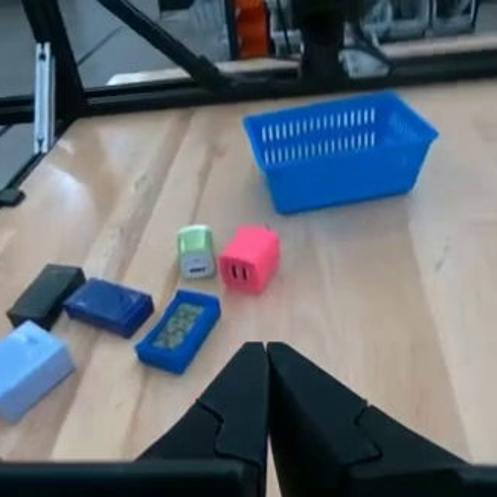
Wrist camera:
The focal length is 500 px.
Q: What's smaller in real life, the blue charger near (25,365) or the blue basket near (330,137)?
A: blue charger
Q: Is the red block near (252,253) too wide to fit in a gripper that opens to 2 centimeters?
A: yes
Q: which direction does the blue basket near (330,137) have to move sideways to be centered in the pic?
A: left
Q: Getting the blue basket near (330,137) to the blue charger means moving it which way on screen, right or left?
A: left
Q: would the blue basket near (330,137) travel farther from the camera or closer to it on its way to the blue charger?
A: closer
Q: Determine whether the red block near (252,253) is down or up from the blue charger in the image.
A: up
